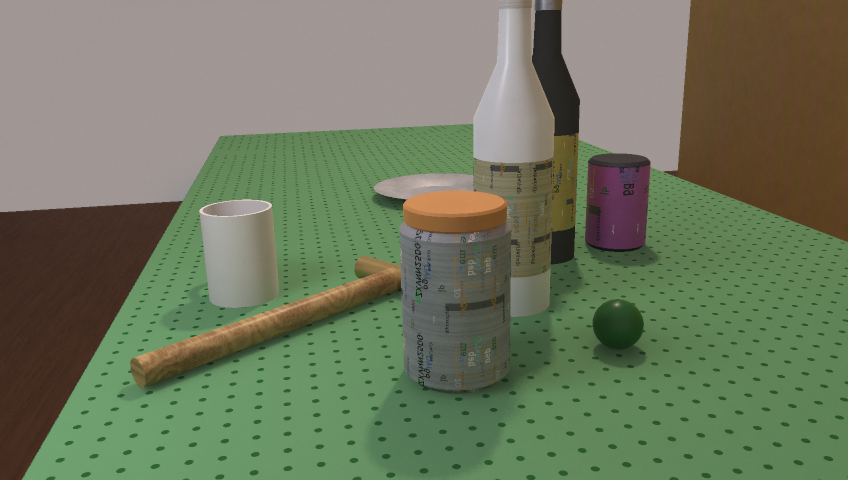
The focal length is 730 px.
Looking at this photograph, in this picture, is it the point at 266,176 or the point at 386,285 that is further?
the point at 266,176

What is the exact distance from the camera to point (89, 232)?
4.48 metres

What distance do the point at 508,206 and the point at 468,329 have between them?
6.75 inches

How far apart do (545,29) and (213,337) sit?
478 mm

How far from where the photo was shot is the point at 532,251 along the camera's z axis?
2.257 ft

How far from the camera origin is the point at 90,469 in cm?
47.4

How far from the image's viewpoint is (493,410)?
1.754ft

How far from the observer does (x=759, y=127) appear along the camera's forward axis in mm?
4433

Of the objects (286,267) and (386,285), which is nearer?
(386,285)

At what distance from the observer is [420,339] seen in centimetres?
55.2

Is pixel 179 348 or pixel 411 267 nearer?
pixel 411 267

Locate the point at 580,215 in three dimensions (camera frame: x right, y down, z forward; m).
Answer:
(0.228, -0.036, 1.063)

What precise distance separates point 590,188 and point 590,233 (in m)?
0.06

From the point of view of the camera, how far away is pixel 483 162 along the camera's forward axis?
67.6cm

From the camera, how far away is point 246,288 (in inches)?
29.10

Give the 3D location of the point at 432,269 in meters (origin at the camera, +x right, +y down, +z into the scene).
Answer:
(0.006, 0.021, 0.530)

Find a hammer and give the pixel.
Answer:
(267, 323)

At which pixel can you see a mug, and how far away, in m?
[239,253], 0.727 m

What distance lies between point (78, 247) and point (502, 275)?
13.655ft
